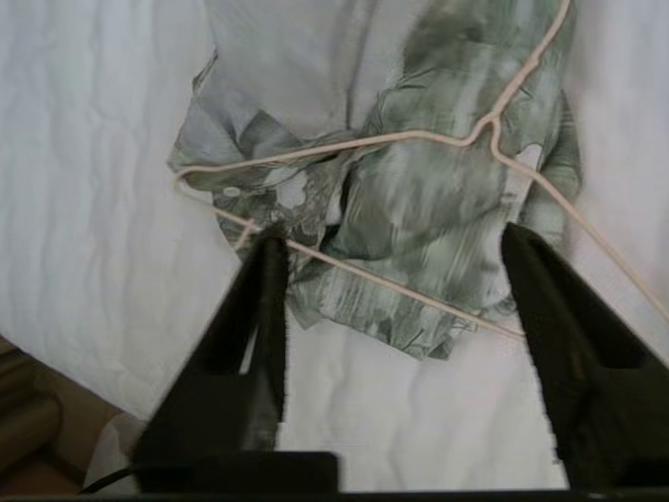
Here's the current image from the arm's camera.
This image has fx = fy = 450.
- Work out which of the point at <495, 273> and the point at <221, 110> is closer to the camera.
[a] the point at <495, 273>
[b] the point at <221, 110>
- [a]
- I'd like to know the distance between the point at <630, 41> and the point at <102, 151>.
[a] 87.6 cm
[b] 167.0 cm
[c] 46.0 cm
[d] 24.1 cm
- [c]
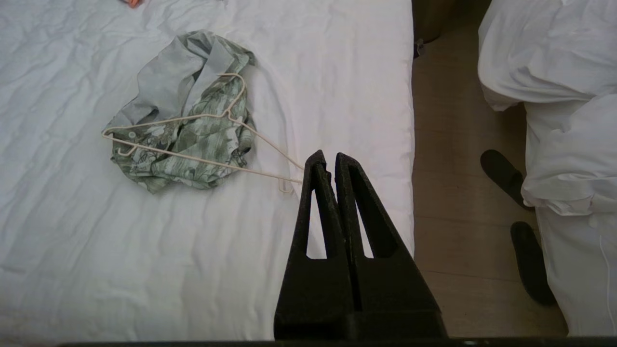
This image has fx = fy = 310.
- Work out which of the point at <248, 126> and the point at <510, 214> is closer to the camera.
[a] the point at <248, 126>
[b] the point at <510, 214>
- [a]
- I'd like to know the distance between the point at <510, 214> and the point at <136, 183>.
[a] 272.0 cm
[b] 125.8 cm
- [b]
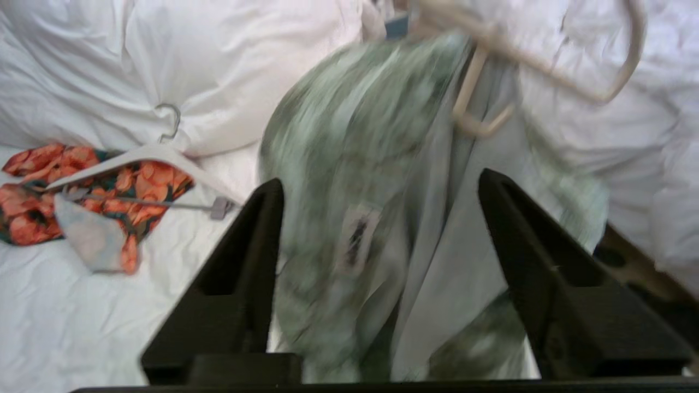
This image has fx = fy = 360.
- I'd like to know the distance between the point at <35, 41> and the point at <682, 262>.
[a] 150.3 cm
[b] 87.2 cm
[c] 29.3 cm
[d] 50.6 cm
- [a]
